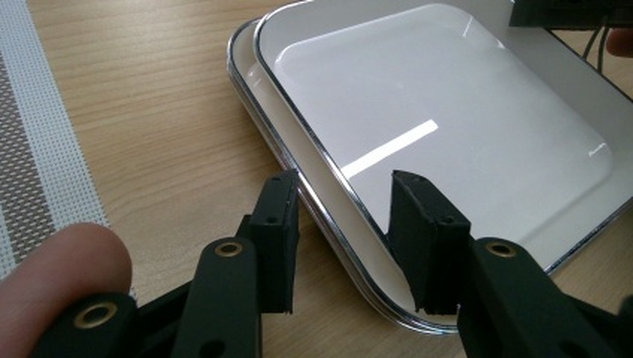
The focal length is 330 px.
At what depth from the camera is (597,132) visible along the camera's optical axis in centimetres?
19.4

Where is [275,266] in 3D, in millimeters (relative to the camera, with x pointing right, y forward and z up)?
(-9, 73, -20)

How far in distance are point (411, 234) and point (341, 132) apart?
8.2cm

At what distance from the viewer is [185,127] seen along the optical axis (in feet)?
0.458

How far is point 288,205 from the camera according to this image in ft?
0.263

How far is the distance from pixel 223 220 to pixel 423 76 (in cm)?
13.5

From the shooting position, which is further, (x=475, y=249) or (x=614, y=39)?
(x=614, y=39)

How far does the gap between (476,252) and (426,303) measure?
0.058ft

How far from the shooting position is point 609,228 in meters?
0.176

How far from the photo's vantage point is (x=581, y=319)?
50 mm

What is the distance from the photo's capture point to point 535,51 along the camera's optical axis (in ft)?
0.655

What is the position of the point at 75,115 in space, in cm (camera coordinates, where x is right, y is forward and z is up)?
(-9.7, 12.9, 2.6)

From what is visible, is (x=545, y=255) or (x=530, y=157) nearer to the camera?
(x=545, y=255)

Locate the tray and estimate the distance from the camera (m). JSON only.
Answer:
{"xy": [448, 126], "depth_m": 0.171}

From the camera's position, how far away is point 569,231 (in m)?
0.154

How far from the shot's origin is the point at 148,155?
0.422 feet

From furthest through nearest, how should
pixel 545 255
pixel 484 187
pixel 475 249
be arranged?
pixel 484 187 > pixel 545 255 > pixel 475 249

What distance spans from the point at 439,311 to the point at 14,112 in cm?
16.2
